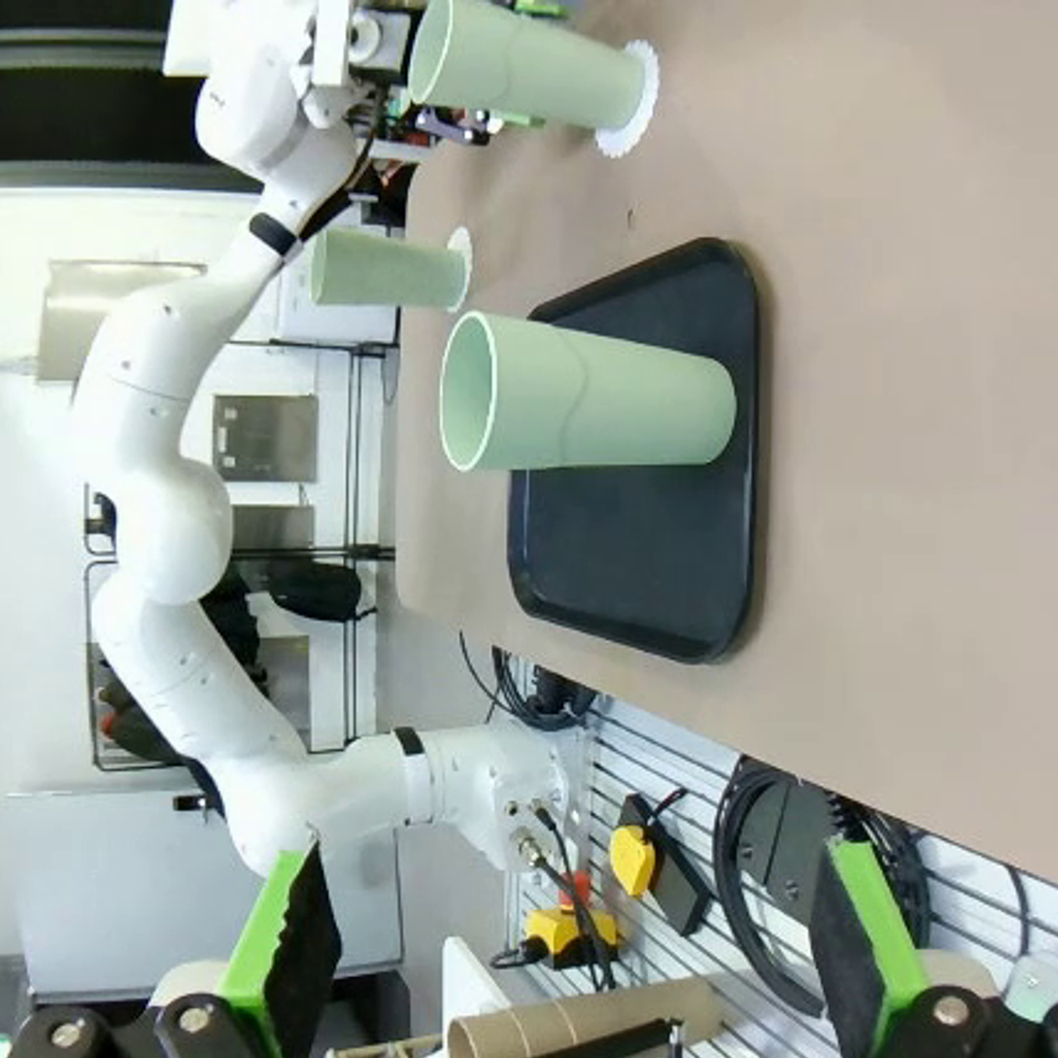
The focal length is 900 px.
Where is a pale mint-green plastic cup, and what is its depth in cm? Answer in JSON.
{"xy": [537, 396], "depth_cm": 44.8}
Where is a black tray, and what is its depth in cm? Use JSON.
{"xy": [626, 554], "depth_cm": 63.8}
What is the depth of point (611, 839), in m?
0.96
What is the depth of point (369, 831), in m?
0.99
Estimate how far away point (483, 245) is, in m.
0.88
